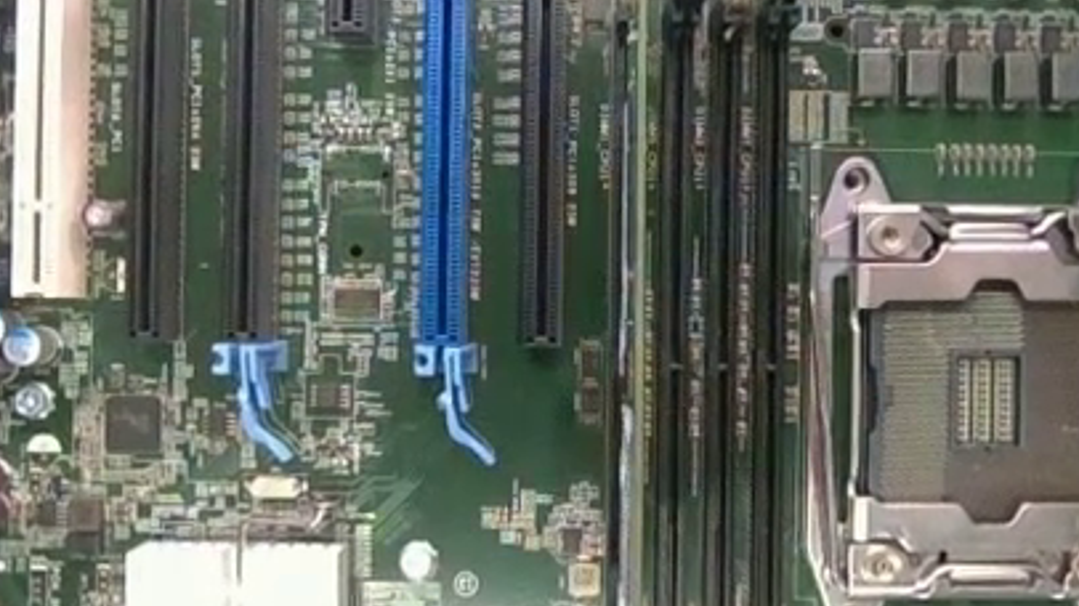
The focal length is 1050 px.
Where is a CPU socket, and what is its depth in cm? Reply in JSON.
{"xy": [987, 397], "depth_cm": 22.4}
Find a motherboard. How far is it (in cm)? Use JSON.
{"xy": [702, 190], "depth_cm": 22.5}
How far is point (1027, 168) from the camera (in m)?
0.227
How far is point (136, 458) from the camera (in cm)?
22.4
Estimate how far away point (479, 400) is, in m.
0.225
